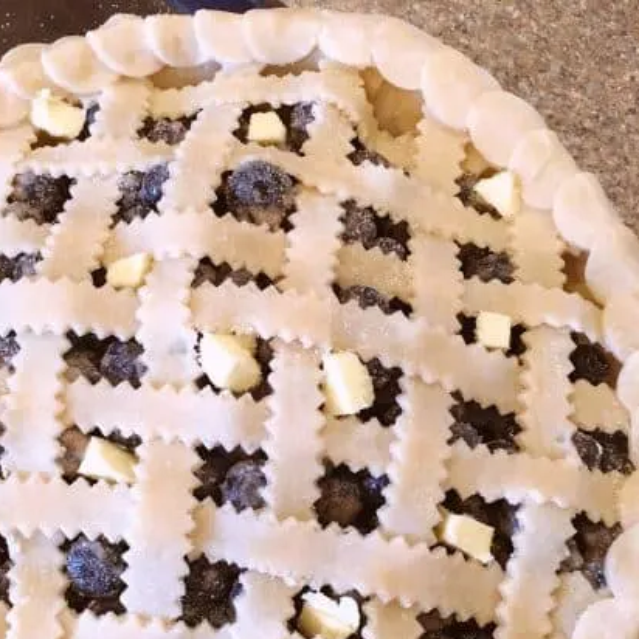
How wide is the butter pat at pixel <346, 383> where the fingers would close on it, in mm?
15 millimeters wide.
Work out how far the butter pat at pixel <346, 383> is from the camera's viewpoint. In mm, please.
I'd say 581 millimeters.
